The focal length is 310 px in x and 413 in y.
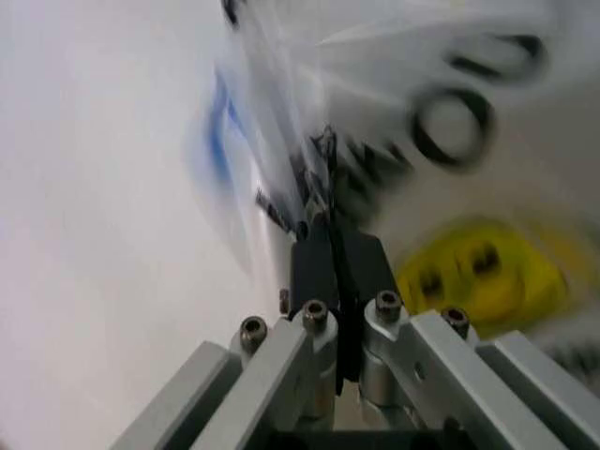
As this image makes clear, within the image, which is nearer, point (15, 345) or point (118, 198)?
point (118, 198)

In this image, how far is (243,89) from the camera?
0.682 ft

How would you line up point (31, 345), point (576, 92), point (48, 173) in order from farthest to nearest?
point (31, 345), point (48, 173), point (576, 92)

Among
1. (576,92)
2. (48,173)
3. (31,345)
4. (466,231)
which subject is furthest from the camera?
(31,345)

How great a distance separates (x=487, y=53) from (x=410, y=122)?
0.161 ft

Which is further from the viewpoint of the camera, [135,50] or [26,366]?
[26,366]

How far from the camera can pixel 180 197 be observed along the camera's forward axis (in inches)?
10.51

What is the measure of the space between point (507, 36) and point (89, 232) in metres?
0.368

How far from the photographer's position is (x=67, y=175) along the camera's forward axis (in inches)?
11.83

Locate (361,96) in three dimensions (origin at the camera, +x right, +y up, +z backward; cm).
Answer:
(4.0, 6.3, -19.1)

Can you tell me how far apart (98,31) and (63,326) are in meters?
0.295

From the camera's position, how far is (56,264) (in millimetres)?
351

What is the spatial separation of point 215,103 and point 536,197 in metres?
0.209

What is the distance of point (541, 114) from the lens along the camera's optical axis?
140 millimetres

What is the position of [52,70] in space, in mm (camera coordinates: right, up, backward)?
(-218, 105, -266)

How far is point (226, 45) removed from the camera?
0.214m

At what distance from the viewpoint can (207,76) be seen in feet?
0.737

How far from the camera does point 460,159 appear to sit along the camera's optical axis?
0.570 ft

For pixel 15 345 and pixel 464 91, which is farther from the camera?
pixel 15 345

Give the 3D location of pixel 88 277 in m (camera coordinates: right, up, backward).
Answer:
(-0.237, -0.042, -0.341)

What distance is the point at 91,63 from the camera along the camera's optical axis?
0.826ft

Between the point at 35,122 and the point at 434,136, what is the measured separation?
356 mm

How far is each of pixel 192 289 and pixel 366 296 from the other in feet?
0.779
